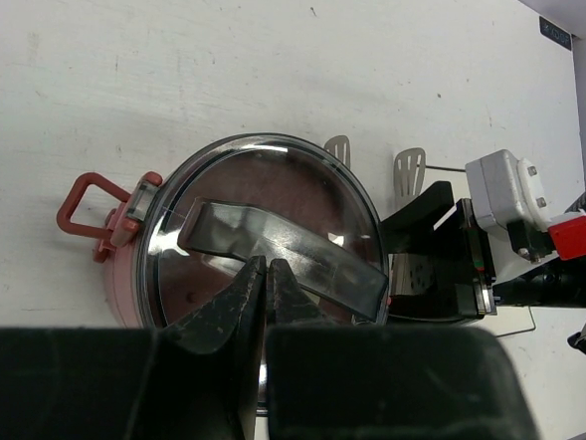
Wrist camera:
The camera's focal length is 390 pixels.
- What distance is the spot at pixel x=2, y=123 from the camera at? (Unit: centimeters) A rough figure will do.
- Somewhere near 27 cm.
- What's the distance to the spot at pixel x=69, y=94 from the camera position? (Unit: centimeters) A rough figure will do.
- That's 29 cm.
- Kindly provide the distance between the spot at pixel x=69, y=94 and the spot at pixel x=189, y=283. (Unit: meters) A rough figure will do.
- Roughly 0.21 m in a straight line.
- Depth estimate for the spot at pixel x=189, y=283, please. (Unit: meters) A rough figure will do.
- 0.18 m or so.
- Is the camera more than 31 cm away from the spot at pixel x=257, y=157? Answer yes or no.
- no
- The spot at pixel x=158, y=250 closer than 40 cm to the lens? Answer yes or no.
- yes
